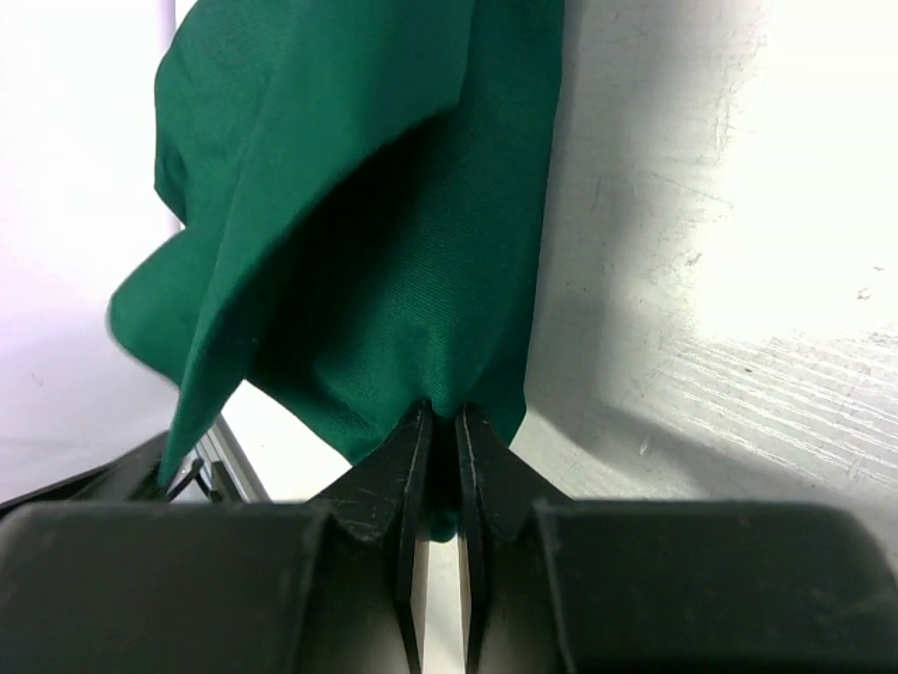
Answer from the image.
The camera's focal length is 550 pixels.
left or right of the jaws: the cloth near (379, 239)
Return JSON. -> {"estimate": "left"}
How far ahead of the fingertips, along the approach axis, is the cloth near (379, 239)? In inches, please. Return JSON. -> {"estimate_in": 1.5}
